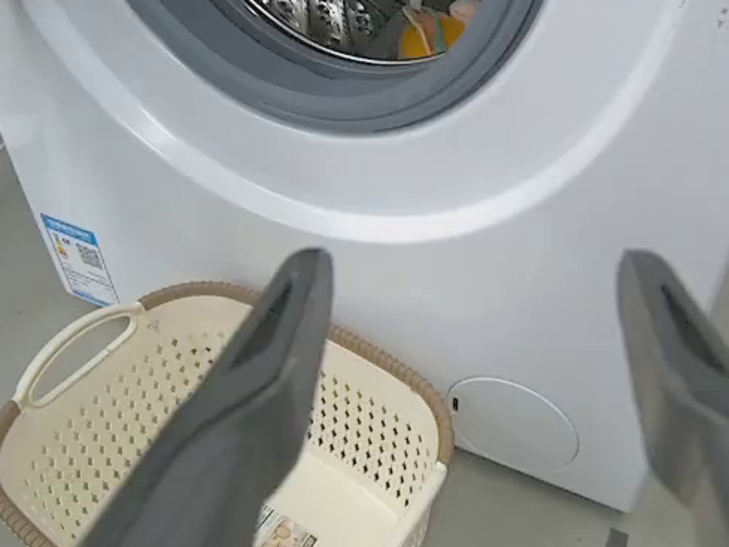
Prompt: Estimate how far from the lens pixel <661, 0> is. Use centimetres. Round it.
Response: Depth: 35 centimetres.

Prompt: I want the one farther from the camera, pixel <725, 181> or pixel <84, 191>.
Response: Pixel <84, 191> is farther.

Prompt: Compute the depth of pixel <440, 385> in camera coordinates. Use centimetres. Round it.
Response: Depth: 60 centimetres.

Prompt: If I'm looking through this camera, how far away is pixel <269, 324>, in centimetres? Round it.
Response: About 10 centimetres from the camera.

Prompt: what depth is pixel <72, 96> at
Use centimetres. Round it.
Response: Somewhere near 60 centimetres.

